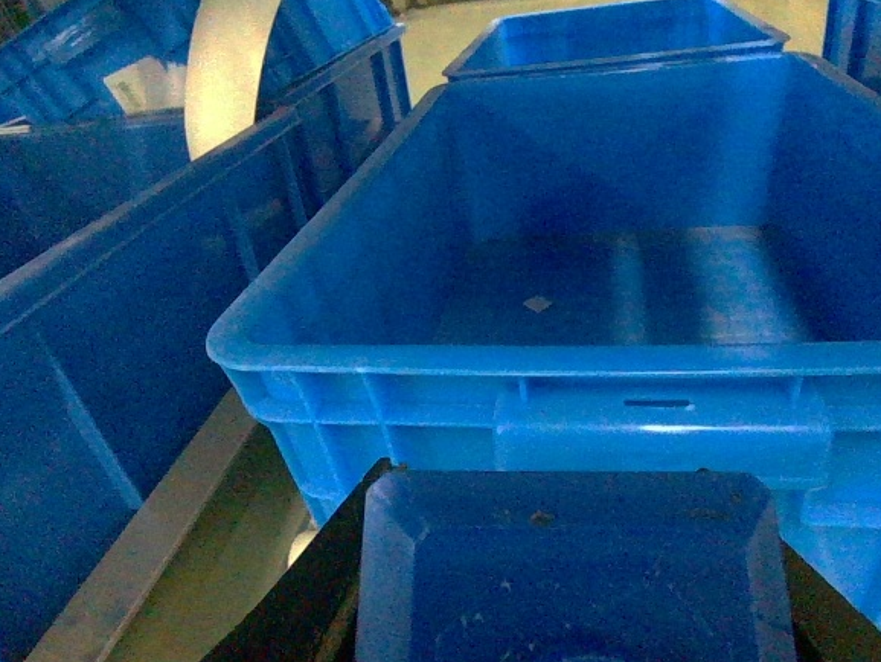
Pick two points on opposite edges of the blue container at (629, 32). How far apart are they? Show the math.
Real span ≈ 32.3 cm
Edge pixels: (466, 49), (760, 20)
Apparent span = √((760 - 466)² + (49 - 20)²) = 295 px
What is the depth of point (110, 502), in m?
0.344
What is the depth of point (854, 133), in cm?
39.0
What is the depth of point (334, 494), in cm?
25.4
